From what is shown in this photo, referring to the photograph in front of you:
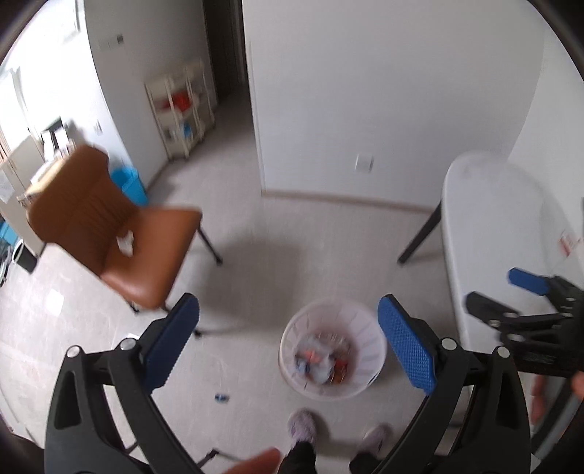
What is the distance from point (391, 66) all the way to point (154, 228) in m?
1.27

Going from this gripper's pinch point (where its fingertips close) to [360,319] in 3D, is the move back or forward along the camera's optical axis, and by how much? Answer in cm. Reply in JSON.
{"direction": "forward", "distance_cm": 42.6}

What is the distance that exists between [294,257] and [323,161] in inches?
23.23

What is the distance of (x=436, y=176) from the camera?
3.847 ft

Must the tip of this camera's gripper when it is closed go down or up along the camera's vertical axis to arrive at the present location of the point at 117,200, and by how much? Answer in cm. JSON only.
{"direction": "up", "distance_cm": 19.6}

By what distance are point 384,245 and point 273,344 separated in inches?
33.69

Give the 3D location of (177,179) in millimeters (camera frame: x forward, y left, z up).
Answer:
(1730, 957, 494)

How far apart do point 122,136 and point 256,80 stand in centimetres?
114.3

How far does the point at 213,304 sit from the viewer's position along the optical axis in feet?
3.57

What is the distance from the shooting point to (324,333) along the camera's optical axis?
2.204 ft

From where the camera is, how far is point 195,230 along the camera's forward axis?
0.83 meters

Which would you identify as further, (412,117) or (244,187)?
(244,187)

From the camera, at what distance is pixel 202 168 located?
1.78 metres

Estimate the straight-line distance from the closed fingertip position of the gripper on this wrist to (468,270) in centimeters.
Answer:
41.3

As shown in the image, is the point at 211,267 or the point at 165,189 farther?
the point at 165,189

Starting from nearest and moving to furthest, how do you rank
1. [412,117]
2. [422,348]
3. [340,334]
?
[422,348] → [340,334] → [412,117]

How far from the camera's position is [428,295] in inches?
41.93

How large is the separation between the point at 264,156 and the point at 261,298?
0.82 metres

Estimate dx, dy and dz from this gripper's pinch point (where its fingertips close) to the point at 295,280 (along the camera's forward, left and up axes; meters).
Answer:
(1.035, -0.039, -0.199)

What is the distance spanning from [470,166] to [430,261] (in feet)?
2.65

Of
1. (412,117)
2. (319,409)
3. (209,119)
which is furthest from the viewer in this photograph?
(209,119)

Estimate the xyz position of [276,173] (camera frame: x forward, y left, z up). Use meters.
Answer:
(1.395, 0.077, 0.405)

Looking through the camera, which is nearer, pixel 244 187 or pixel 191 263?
pixel 191 263

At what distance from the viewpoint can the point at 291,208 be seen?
4.820 ft

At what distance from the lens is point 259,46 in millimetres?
744

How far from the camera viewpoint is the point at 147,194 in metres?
1.64

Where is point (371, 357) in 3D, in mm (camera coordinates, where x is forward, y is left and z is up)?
(507, -223, -324)
